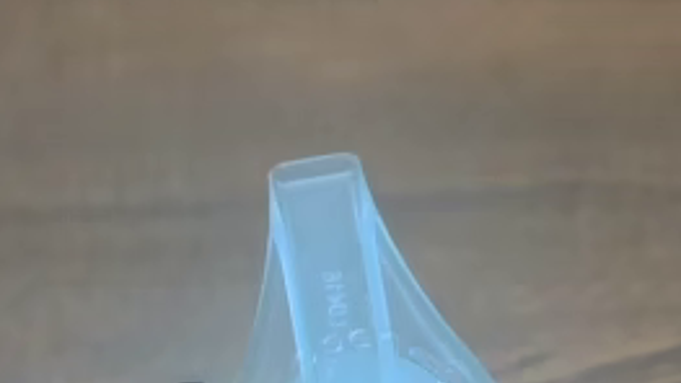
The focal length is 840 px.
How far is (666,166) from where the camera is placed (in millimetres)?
498

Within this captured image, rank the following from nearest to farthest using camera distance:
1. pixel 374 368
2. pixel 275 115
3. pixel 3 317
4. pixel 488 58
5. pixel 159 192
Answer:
pixel 374 368, pixel 3 317, pixel 159 192, pixel 275 115, pixel 488 58

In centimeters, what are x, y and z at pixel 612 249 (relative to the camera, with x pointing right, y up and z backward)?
(15.1, -3.2, -46.2)

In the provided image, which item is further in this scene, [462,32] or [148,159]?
[462,32]

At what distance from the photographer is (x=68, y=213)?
0.421 m

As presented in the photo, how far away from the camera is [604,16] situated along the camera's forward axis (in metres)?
0.552

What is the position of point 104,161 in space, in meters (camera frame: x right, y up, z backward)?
(-0.120, 0.016, -0.438)

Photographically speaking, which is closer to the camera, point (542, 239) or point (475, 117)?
point (542, 239)

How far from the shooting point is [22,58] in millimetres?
460

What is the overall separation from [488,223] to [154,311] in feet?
0.591

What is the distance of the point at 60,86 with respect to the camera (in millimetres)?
456

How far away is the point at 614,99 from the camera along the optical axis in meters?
0.517

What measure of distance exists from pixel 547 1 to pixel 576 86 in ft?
0.230

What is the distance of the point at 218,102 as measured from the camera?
1.535 ft

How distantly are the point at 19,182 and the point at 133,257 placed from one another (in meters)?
0.070

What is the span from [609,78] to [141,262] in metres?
0.308

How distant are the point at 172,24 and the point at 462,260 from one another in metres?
0.214

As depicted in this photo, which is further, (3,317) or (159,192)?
(159,192)

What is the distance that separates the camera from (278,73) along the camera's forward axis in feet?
1.587

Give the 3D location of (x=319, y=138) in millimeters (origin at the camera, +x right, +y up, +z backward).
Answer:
(-11, 30, -467)

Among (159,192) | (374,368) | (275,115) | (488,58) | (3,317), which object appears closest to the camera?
(374,368)

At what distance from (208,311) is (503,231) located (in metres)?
0.163

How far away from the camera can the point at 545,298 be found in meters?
0.441
